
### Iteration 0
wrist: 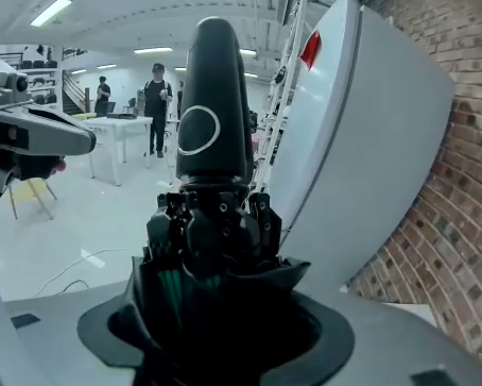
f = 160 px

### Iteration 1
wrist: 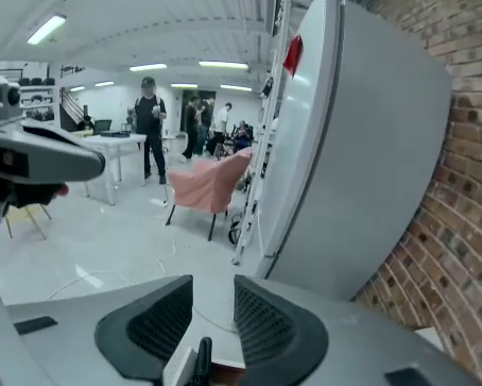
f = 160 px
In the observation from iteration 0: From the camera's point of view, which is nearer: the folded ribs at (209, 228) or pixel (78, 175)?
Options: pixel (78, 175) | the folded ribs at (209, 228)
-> the folded ribs at (209, 228)
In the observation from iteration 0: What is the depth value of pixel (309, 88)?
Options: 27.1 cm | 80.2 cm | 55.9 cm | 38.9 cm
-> 55.9 cm
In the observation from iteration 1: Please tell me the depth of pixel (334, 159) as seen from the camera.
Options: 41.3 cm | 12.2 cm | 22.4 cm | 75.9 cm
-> 41.3 cm
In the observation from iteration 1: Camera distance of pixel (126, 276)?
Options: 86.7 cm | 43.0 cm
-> 86.7 cm
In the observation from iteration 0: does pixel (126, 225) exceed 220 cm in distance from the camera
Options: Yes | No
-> No
